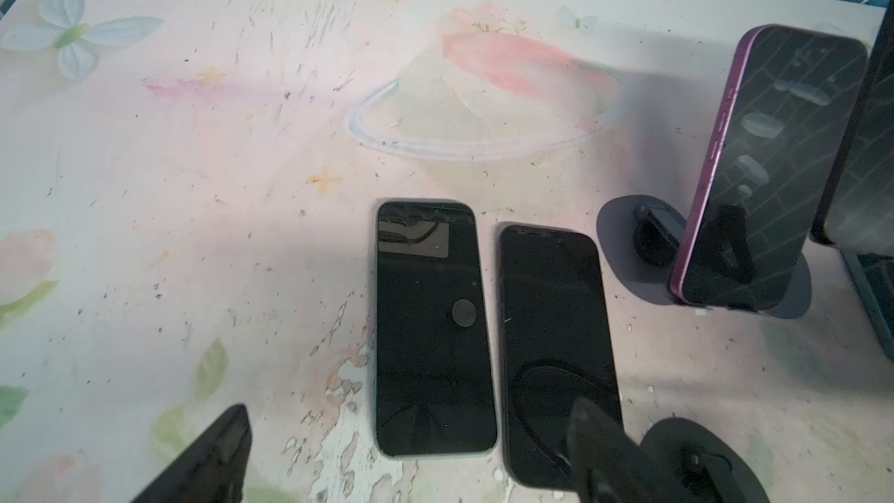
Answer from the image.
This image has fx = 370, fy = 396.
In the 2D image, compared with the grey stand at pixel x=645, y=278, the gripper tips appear lower.
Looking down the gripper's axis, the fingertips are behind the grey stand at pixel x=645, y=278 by 15.8 centimetres.
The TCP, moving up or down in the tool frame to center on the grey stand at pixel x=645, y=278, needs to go 8.0 centimetres down.
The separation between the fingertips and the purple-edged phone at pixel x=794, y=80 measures 25.8 centimetres.
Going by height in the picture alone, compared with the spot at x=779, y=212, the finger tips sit lower.
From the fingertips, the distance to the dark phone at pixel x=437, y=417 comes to 13.7 centimetres.
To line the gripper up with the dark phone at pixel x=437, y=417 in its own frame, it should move 2.0 centimetres right and 11.1 centimetres down.
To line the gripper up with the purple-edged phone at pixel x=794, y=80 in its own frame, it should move 20.9 centimetres right and 5.6 centimetres up.
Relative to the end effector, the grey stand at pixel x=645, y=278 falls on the right.
